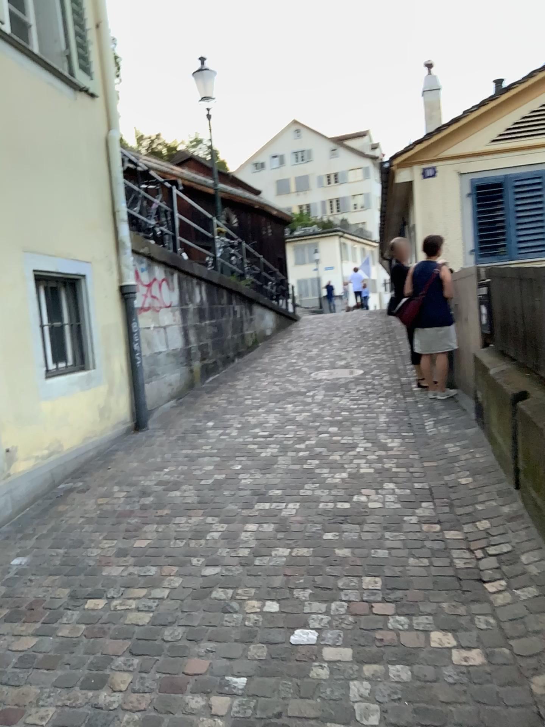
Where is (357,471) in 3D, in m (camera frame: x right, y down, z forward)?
(0.60, 0.81, 4.21)

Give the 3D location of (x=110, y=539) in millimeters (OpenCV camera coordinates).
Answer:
(-902, 1033, 3383)

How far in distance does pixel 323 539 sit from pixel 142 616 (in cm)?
104

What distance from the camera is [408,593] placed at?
102 inches

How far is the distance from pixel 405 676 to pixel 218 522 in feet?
5.36

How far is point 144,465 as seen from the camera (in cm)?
473

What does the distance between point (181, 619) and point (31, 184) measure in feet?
11.0

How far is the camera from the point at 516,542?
2859 millimetres

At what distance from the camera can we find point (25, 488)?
4.09 metres

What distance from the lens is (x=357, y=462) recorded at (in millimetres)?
4391

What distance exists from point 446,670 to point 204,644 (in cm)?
90

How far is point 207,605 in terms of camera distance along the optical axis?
8.61 feet

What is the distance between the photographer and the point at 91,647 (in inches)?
93.2

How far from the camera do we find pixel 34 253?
443 centimetres

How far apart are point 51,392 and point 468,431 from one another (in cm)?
323

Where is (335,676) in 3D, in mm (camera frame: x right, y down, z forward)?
(222, 1117, 2102)

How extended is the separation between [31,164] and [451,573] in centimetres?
396

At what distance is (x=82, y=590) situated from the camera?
2832 millimetres
